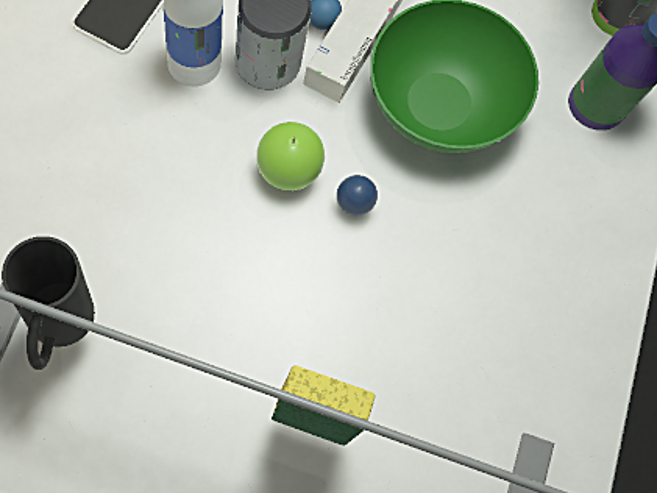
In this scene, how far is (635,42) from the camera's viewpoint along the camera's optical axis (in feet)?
3.04

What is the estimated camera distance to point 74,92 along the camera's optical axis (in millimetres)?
978

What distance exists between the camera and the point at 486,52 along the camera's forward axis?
3.365 feet

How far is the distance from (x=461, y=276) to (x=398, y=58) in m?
0.25

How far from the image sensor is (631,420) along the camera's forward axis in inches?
51.32

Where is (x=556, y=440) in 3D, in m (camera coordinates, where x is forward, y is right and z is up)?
(0.918, 0.222, -0.191)

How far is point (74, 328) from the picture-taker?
0.80m

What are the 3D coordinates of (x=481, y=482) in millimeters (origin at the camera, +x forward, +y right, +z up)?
(894, 146, -229)

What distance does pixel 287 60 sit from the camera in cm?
95.5

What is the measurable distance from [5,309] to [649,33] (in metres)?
0.68

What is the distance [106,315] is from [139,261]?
67 mm

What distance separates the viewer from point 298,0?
92.2 cm

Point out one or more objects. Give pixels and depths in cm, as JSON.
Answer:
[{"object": "bowl", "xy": [453, 75], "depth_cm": 103.8}, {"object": "bottle", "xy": [625, 72], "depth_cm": 94.0}]

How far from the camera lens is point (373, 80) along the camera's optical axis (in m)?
0.95

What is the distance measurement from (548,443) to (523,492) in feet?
0.18
